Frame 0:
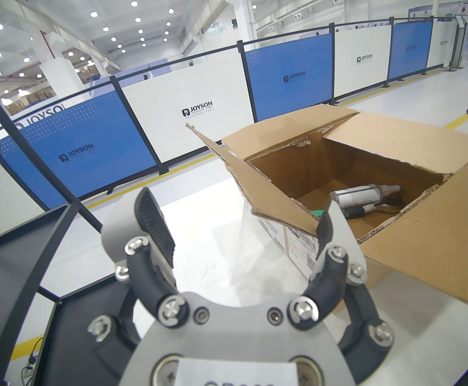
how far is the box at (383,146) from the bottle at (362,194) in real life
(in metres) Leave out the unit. 0.10
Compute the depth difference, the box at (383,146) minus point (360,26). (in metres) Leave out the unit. -2.42
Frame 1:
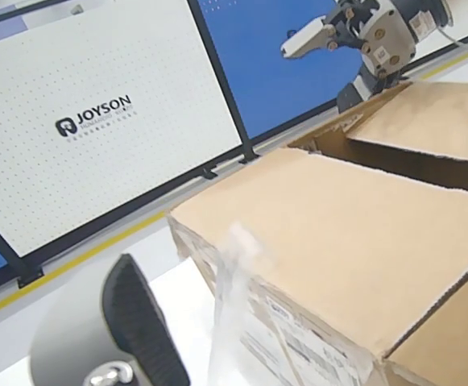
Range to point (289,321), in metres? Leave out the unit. 0.19
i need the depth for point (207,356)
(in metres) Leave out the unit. 0.39
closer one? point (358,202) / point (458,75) point (358,202)
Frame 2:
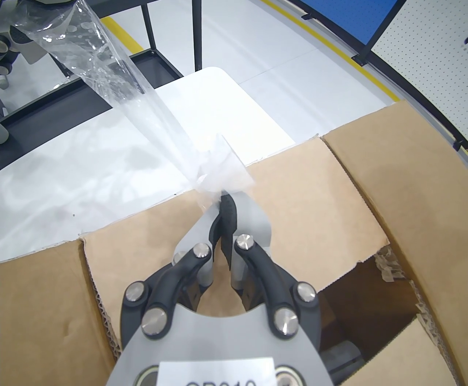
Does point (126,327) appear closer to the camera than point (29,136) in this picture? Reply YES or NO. YES
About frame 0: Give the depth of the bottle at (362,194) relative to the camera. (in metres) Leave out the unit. 0.35
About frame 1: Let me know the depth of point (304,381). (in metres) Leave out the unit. 0.24
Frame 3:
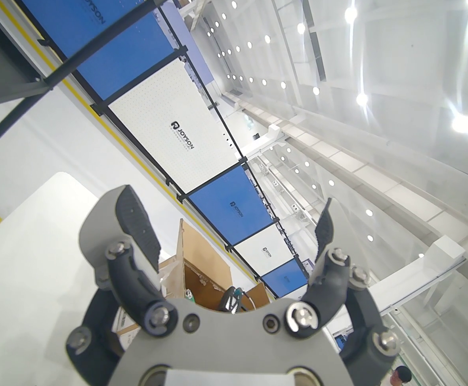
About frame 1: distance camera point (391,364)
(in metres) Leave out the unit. 0.12
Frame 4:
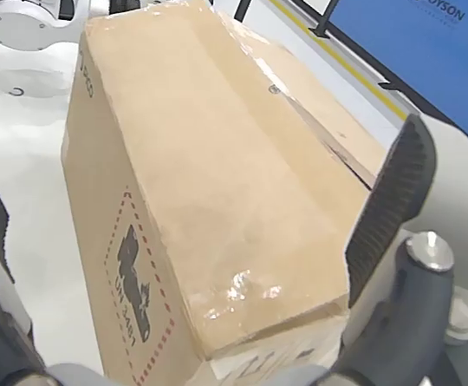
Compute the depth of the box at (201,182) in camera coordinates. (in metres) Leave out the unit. 0.25
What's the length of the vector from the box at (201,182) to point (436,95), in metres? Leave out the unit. 2.69
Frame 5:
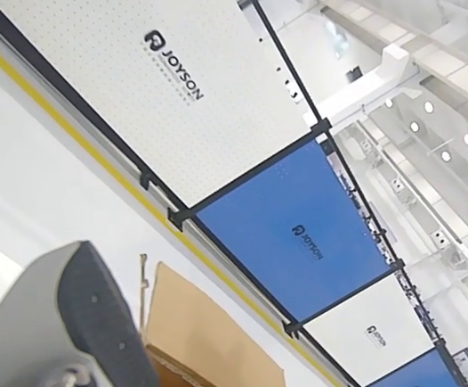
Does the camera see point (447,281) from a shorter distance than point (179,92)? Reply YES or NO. NO
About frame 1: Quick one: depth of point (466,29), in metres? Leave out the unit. 3.49
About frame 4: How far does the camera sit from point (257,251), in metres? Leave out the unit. 0.22
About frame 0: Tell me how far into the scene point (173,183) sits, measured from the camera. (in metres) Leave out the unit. 2.03
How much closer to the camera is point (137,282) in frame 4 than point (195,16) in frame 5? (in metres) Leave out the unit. 2.06
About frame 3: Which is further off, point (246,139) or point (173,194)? point (246,139)
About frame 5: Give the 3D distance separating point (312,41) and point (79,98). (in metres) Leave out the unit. 9.96
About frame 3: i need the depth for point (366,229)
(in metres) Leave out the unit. 9.11
